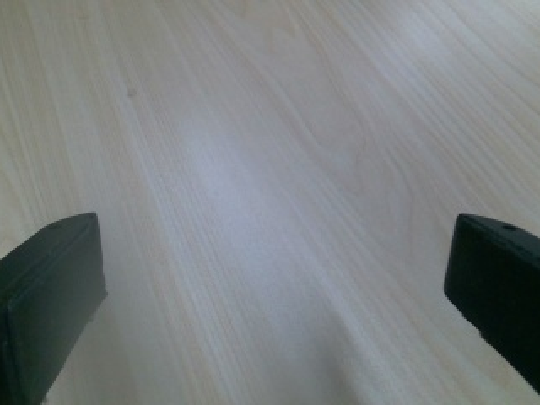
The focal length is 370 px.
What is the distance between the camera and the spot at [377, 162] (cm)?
Its depth is about 19.3 cm.
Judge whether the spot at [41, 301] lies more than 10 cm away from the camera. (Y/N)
N
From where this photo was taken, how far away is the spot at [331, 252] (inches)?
6.6 in or so.
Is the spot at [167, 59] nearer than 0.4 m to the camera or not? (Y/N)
Y
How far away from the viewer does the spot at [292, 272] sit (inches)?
Maybe 6.4 in.
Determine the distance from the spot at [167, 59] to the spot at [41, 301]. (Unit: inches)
About 7.3 in apart.
